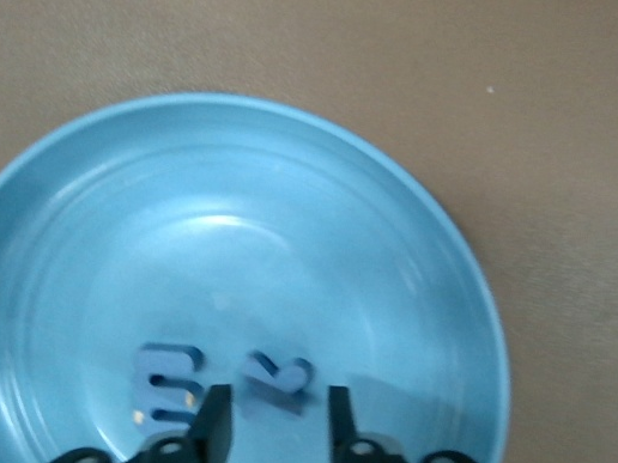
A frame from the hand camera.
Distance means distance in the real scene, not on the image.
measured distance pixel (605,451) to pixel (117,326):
0.19 metres.
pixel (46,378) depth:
0.18 metres.
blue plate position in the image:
(278,428)
